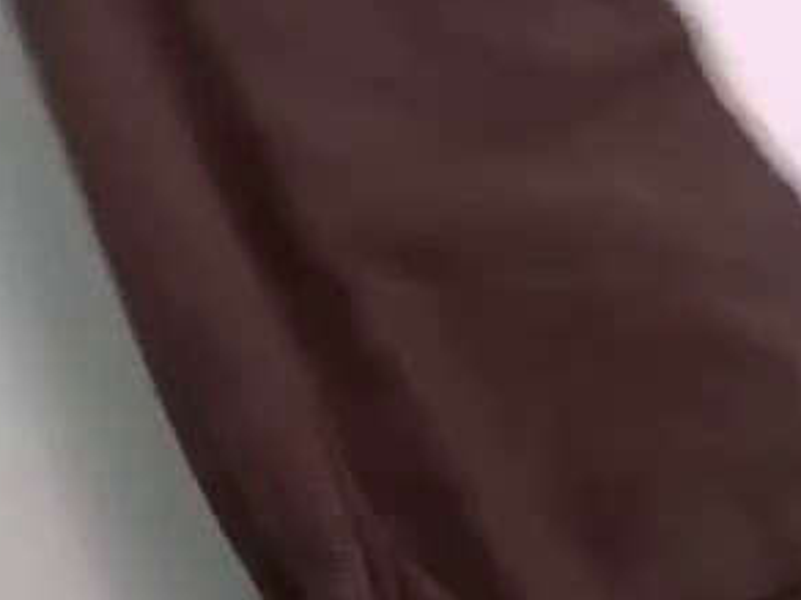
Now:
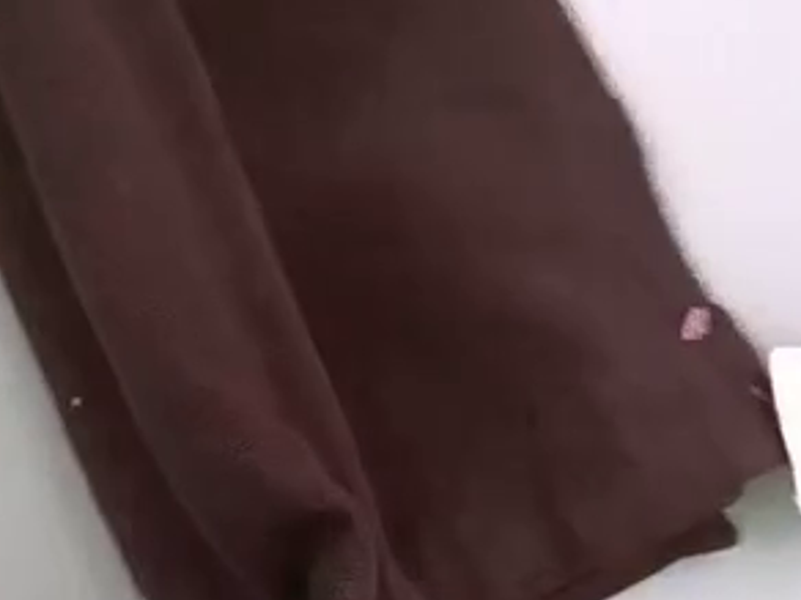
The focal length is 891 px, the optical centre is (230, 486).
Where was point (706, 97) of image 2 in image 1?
[772, 57]
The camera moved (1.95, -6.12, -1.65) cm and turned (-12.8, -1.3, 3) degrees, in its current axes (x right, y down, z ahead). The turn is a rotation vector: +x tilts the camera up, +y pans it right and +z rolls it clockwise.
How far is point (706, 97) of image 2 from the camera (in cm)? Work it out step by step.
Same point in image 1: (772, 57)
Lens distortion: small
Without the rotation = (772, 57) rotated by (12.8, 1.3, -3) degrees = (856, -268)
Shift in y = -268 − 97 = -365 px
Pixels from centre = -268 − 486 = -754 px
Depth = (focal length × move down − pixels from centre × move ahead) / shift = (891 × (-6.12) − (-754) × (-1.65)) / (-365) = (-5452.92 − 1244.1) / (-365) = -6697.02 / (-365) = 18.3 cm
